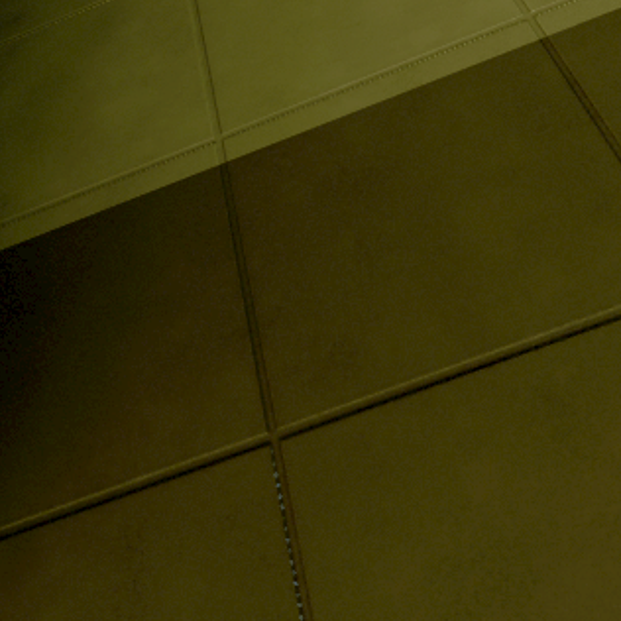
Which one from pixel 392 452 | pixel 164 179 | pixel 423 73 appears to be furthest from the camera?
pixel 164 179

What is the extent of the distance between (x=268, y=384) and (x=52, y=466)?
0.28 m

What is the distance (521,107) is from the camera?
2.71ft

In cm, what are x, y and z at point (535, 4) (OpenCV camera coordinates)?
(34, -46, 91)

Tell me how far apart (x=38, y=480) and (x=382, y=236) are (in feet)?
1.68

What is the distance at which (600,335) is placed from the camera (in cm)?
64

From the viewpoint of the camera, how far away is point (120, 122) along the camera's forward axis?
1092 mm

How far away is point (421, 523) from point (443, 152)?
0.48 m

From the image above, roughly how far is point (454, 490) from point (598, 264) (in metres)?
0.30

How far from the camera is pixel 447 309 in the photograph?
719mm

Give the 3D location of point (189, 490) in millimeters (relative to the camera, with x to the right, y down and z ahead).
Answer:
(-131, 201, 722)

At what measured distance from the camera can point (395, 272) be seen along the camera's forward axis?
768 mm

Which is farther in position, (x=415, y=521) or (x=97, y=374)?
(x=97, y=374)

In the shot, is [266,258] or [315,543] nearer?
[315,543]

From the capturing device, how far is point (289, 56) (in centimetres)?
104

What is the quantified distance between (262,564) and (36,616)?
0.85 ft

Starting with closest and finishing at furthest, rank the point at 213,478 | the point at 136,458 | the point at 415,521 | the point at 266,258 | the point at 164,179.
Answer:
1. the point at 415,521
2. the point at 213,478
3. the point at 136,458
4. the point at 266,258
5. the point at 164,179

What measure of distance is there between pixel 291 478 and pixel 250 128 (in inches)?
21.7

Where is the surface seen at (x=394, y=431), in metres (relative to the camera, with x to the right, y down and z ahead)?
(0.09, 0.13, 0.67)

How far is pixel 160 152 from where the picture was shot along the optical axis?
3.36ft

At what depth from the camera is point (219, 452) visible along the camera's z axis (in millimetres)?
732

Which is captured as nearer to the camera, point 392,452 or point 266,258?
point 392,452

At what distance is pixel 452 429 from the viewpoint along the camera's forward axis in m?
0.65
